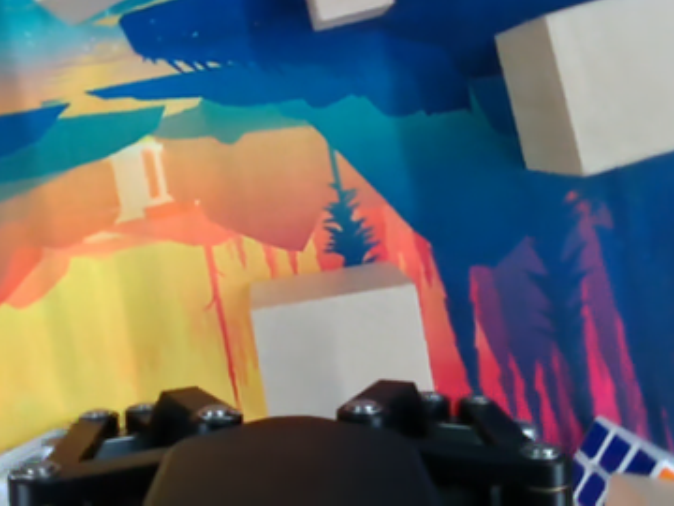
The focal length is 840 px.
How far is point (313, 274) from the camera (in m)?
0.347
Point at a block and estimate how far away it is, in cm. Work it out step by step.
Location: (618, 77)
Endpoints: (598, 1), (642, 158)
Size in the image = sqrt((642 - 598)^2 + (158 - 1)^2) = 163 px
Real size ≈ 5.7 cm
Distance = focal length * real size / size in the image = 840 * 5.7 / 163 = 29.4 cm
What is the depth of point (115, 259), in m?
0.349
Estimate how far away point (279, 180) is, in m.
0.351
